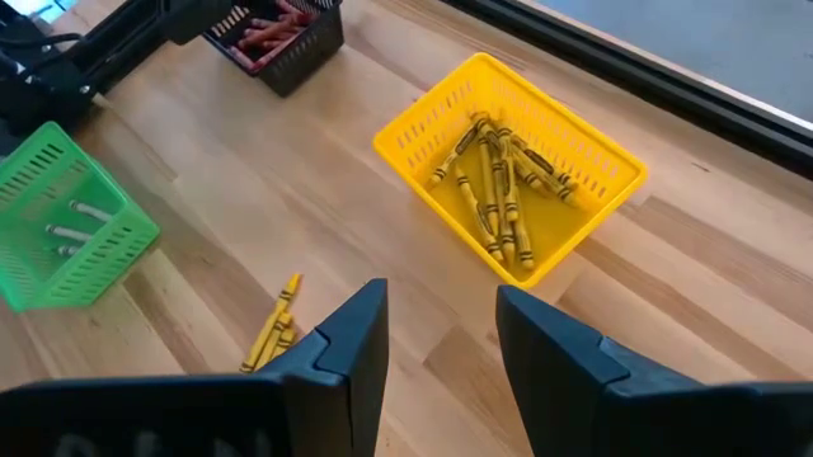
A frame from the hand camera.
### hand lined up w/ the yellow bin at (484, 88) to within 4 cm? True or false?
False

### How far must the jaws travel forward to reach the level of the yellow bin at (484, 88)?
About 24.9 cm

### Does the yellow crayon at (461, 179) lie on the left-hand or right-hand side of the gripper?
Right

